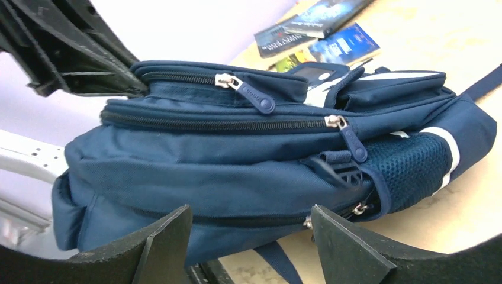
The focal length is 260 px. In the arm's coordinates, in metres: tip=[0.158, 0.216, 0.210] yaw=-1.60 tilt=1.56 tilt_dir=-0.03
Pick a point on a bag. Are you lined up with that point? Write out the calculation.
Bag: pixel (218, 145)
Spot straight below the gripper: below the image
Offset right in the image ≈ -0.025 m
Offset up in the image ≈ 0.061 m
Image right, in the arm's axes = (cos(yaw), sin(yaw)) = (cos(-1.60), sin(-1.60)) = (-0.029, -1.000)
Image up, in the arm's axes = (-sin(yaw), cos(yaw)) = (1.000, -0.029)
Move = offset right × image right + offset up × image up = -0.025 × (-0.029, -1.000) + 0.061 × (1.000, -0.029) = (0.062, 0.023) m
Goal = tip + move = (0.158, 0.216) + (0.062, 0.023) = (0.220, 0.239) m
Distance to move = √(0.062² + 0.023²) = 0.066 m
Lined up (within 0.02 m)? 0.066 ≥ 0.02, so no
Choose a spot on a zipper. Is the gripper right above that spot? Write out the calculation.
Zipper: pixel (224, 80)
Spot straight below the gripper: below the image
Offset right in the image ≈ -0.003 m
Offset up in the image ≈ 0.093 m
Image right, in the arm's axes = (cos(yaw), sin(yaw)) = (cos(-1.60), sin(-1.60)) = (-0.029, -1.000)
Image up, in the arm's axes = (-sin(yaw), cos(yaw)) = (1.000, -0.029)
Move = offset right × image right + offset up × image up = -0.003 × (-0.029, -1.000) + 0.093 × (1.000, -0.029) = (0.093, 0.000) m
Goal = tip + move = (0.158, 0.216) + (0.093, 0.000) = (0.251, 0.216) m
Distance to move = √(0.093² + 0.000²) = 0.093 m
Lined up (within 0.02 m)? 0.093 ≥ 0.02, so no
